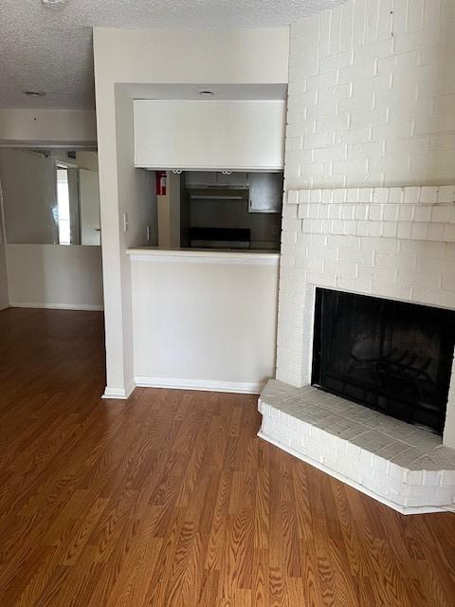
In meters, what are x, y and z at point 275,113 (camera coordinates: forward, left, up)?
(2.95, -0.33, 1.30)

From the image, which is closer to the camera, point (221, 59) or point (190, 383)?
point (221, 59)

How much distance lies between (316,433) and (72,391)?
190 centimetres

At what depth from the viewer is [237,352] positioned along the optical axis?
317 centimetres

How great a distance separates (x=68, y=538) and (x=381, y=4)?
2.83m

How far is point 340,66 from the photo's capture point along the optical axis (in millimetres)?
2305

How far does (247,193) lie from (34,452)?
4.25m

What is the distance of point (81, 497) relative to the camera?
2.03 m

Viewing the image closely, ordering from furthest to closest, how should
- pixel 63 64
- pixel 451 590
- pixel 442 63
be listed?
pixel 63 64
pixel 442 63
pixel 451 590

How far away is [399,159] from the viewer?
2.12 meters

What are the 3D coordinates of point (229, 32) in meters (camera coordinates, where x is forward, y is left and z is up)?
(2.57, -0.01, 1.62)

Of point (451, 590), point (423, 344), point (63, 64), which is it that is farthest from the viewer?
point (63, 64)

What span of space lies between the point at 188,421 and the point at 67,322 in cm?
300

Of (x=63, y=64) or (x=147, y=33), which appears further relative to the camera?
(x=63, y=64)

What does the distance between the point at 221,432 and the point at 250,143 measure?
1955mm

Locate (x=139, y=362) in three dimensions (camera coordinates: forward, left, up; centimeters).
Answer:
(328, 67, -45)

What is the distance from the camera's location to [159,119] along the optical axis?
3.06 m

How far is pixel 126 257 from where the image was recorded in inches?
120

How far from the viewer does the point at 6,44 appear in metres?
2.81

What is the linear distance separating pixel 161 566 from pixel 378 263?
1713mm

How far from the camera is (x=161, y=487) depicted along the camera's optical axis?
2117 mm

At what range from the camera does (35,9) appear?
235 centimetres

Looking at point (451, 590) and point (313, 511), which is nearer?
point (451, 590)
